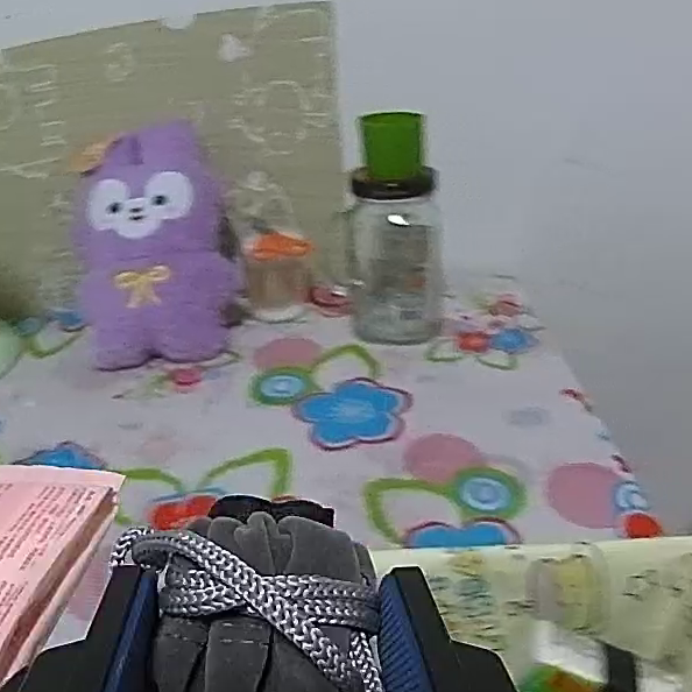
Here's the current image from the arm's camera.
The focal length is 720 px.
> After turning this image 90 degrees to the right, is the purple plush in the top or bottom half?
A. bottom
B. top
B.
> For the purple plush to come late in a sideways sweep across the picture, which side should the sweep start on, right or left?
A. right
B. left
A.
